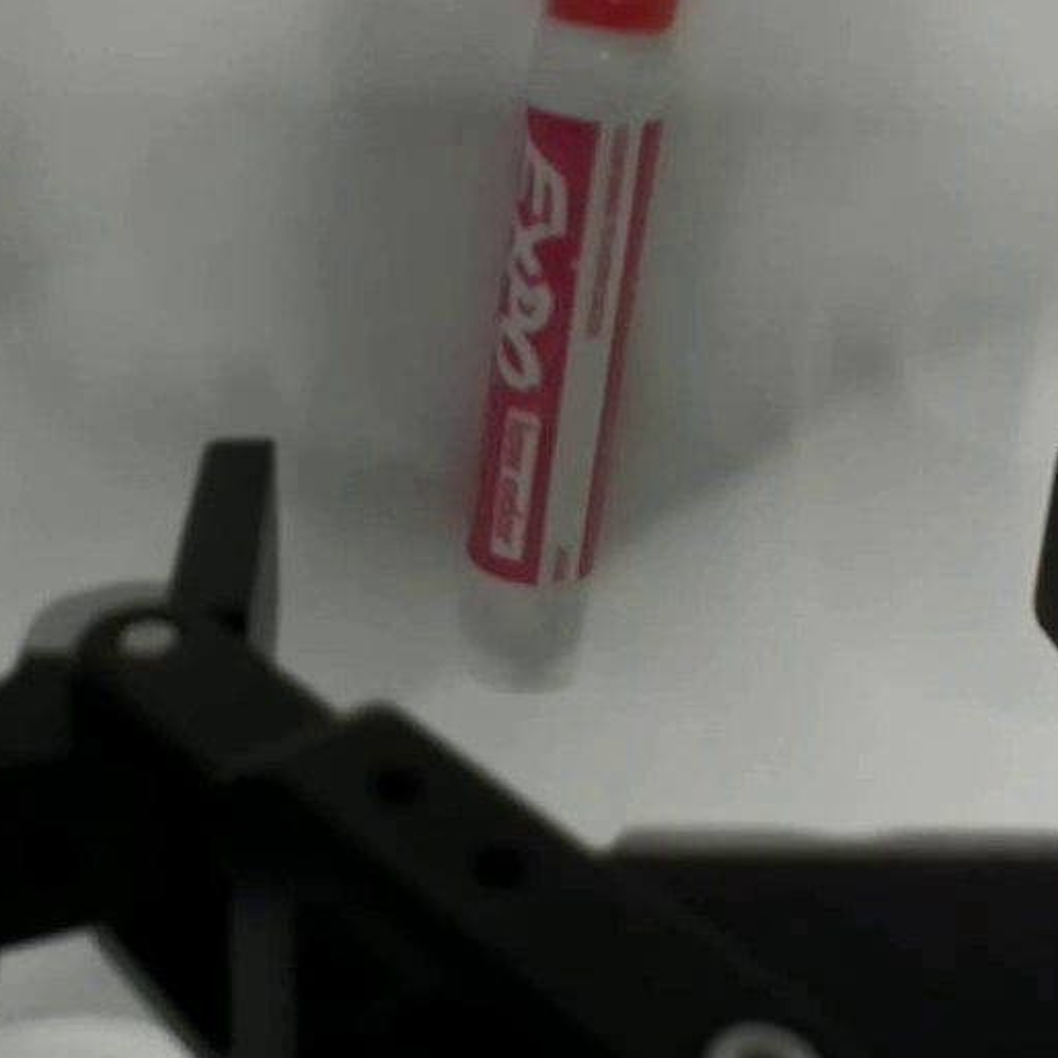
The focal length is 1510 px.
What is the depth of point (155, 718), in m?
0.11
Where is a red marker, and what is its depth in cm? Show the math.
Location: (572, 266)
Opposite edges: (511, 216), (645, 238)
Apparent size = √((645 − 511)² + (238 − 216)²) = 136 px
True size ≈ 1.6 cm
Distance from the camera = focal length × true size / apparent size = 1510 × 1.6 / 136 = 17.8 cm
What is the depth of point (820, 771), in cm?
24.0
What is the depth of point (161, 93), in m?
0.18
